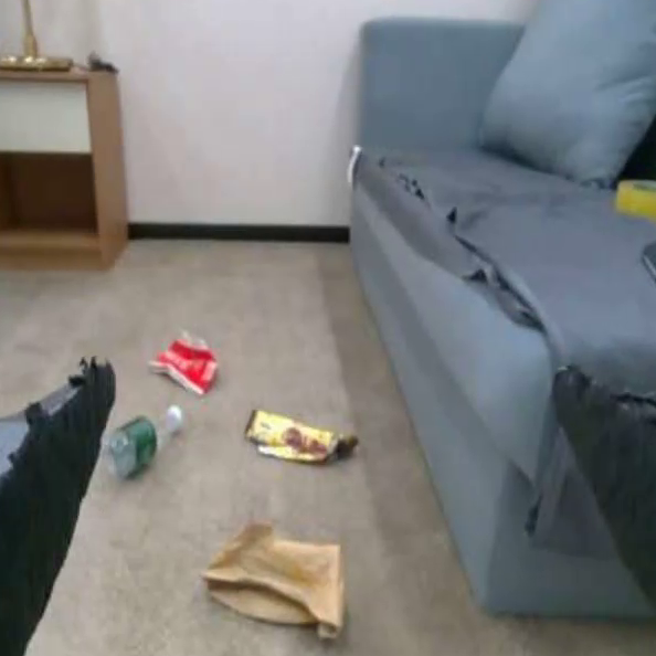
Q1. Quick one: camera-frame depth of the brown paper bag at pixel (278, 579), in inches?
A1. Somewhere near 26.7 in.

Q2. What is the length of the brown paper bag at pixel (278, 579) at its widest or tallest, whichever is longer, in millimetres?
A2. It comes to about 176 mm.

